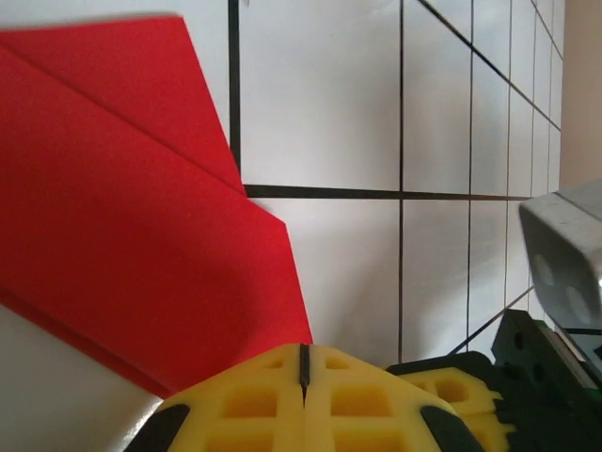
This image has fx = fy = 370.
depth reading for the paper plane @ <122, 217>:
8.1 cm
viewer distance to the spot at pixel <73, 19>:
7.4 cm
more distant: the spot at pixel <451, 15> or the spot at pixel <130, 389>:
The spot at pixel <451, 15>
the spot at pixel <289, 76> depth from viewpoint:
12.0 cm
sensor-to-spot at pixel <81, 17> distance:
7.5 cm
distance from camera to the spot at pixel <30, 244>:
6.9 cm
Distance (the paper plane @ <122, 217>, the spot at pixel <373, 381>):
6.3 cm
